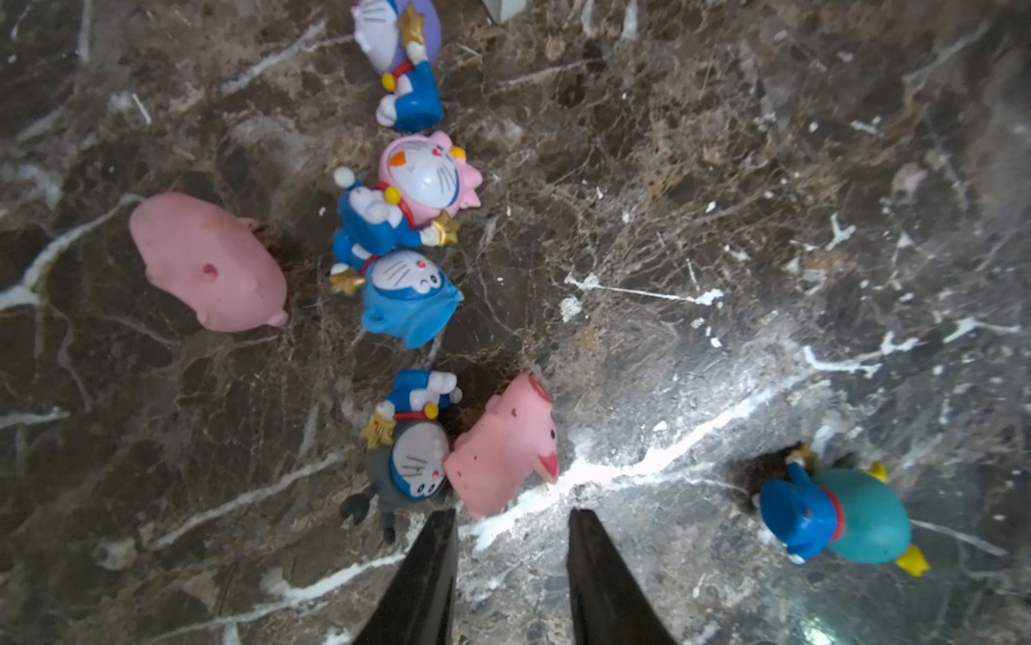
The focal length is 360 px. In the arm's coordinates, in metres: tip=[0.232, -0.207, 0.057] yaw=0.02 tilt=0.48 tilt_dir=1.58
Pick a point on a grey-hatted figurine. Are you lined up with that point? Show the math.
Grey-hatted figurine: at (415, 458)
Spot straight below the gripper: (511, 490)
Offset right in the picture ≈ -0.032 m
Offset up in the picture ≈ 0.010 m
Picture right, in the arm's axes = (cos(yaw), sin(yaw)) = (cos(0.02), sin(0.02)) = (1.000, 0.020)
Picture up, in the arm's axes = (-sin(yaw), cos(yaw)) = (-0.020, 1.000)
Move = offset right × picture right + offset up × picture up = -0.032 × (1.000, 0.020) + 0.010 × (-0.020, 1.000) = (-0.032, 0.009) m
Target = tip + move = (0.232, -0.207) + (-0.032, 0.009) = (0.200, -0.198) m
Distance to move = √((-0.032)² + 0.009²) = 0.033 m
Lined up (within 0.02 m)? 0.033 ≥ 0.02, so no
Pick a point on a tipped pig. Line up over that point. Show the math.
Tipped pig: at (508, 441)
Spot straight below the gripper: (511, 490)
Offset right in the picture ≈ -0.001 m
Offset up in the picture ≈ 0.015 m
Picture right, in the arm's axes = (cos(yaw), sin(yaw)) = (cos(0.02), sin(0.02)) = (1.000, 0.020)
Picture up, in the arm's axes = (-sin(yaw), cos(yaw)) = (-0.020, 1.000)
Move = offset right × picture right + offset up × picture up = -0.001 × (1.000, 0.020) + 0.015 × (-0.020, 1.000) = (-0.001, 0.015) m
Target = tip + move = (0.232, -0.207) + (-0.001, 0.015) = (0.231, -0.192) m
Distance to move = √((-0.001)² + 0.015²) = 0.015 m
Lined up before the move (within 0.02 m)? 0.015 < 0.02, so yes
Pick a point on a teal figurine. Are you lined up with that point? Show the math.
Teal figurine: at (836, 516)
Spot straight below the gripper: (511, 490)
Offset right in the picture ≈ 0.113 m
Offset up in the picture ≈ -0.013 m
Picture right, in the arm's axes = (cos(yaw), sin(yaw)) = (cos(0.02), sin(0.02)) = (1.000, 0.020)
Picture up, in the arm's axes = (-sin(yaw), cos(yaw)) = (-0.020, 1.000)
Move = offset right × picture right + offset up × picture up = 0.113 × (1.000, 0.020) + (-0.013) × (-0.020, 1.000) = (0.113, -0.011) m
Target = tip + move = (0.232, -0.207) + (0.113, -0.011) = (0.345, -0.218) m
Distance to move = √(0.113² + (-0.011)²) = 0.114 m
Lined up (within 0.02 m)? 0.114 ≥ 0.02, so no
